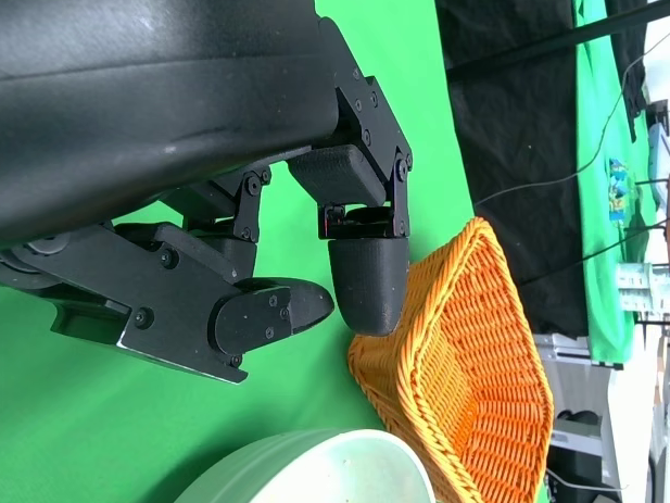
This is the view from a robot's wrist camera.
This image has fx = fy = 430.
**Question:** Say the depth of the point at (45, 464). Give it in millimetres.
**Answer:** 203 millimetres

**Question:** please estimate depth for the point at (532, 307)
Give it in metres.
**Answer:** 0.933 metres

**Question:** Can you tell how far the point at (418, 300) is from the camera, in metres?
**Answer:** 0.326 metres

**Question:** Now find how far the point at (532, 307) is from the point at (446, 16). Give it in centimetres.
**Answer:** 62.4 centimetres

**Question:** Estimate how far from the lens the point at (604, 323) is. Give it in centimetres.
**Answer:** 84.7 centimetres

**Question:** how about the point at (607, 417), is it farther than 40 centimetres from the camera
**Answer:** yes

